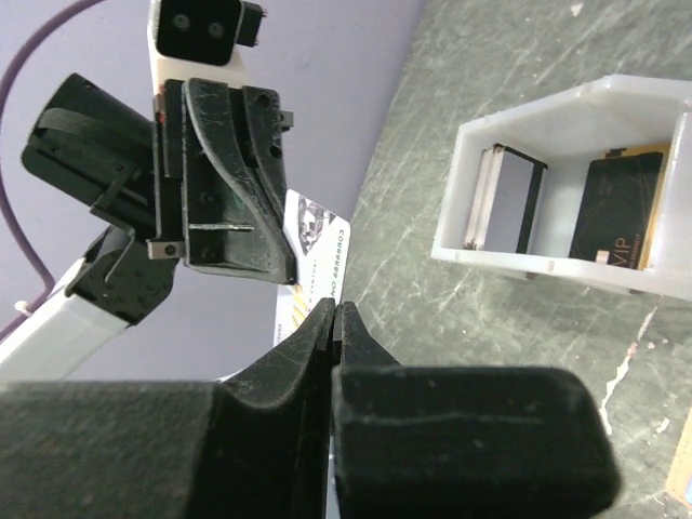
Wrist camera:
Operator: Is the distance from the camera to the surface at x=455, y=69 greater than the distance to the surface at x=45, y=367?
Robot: Yes
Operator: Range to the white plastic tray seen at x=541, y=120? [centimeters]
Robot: About 30.1 cm
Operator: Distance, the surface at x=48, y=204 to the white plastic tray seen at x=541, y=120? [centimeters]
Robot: About 61.8 cm
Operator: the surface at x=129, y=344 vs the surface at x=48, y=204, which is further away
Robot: The surface at x=129, y=344
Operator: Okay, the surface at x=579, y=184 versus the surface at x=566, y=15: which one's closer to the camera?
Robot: The surface at x=579, y=184
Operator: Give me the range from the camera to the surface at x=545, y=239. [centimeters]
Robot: About 35.8 cm
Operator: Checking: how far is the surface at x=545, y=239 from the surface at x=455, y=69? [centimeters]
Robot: About 29.0 cm
